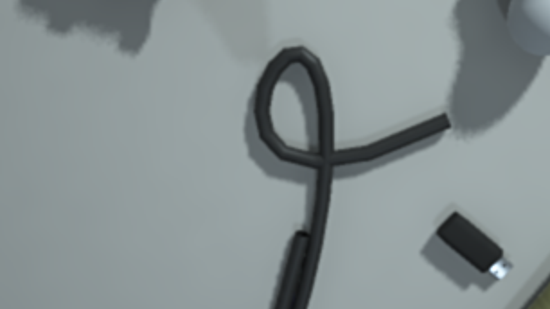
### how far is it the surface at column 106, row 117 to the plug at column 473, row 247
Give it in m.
0.134 m.

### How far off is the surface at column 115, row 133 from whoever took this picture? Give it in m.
0.213 m.

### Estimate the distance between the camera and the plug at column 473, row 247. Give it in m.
0.199 m.

